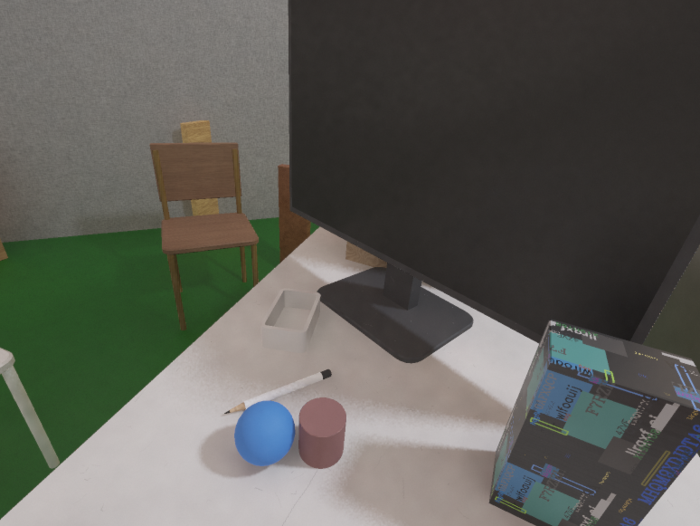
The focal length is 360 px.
What's the distance to the ball at (x=264, y=433) from the camera position (mm)? Digits only.

317

How far is the monitor at (x=501, y=156) from where the picture was taken (mm)? Digits only.

390

How far away from the viewer does the box at (x=597, y=433) sit (mm)? Digits only.

254

Compute the depth of the pen at (x=282, y=390) in camera coordinates. Answer in mm. Digits only.

414

Under 950mm from the camera, the surface at (x=83, y=330)? Write 1 for yes and 0 for no.

0

Distance from camera: which is greater, the surface at (x=425, y=290) or the surface at (x=595, y=492)?

surface at (x=425, y=290)

For the log: distance between the monitor at (x=501, y=156) and the surface at (x=281, y=339) (mm)? Digits only.

345

Please give distance of the pen at (x=282, y=390) from the ball at (x=264, y=433). Answer in mm. Digits only.

97

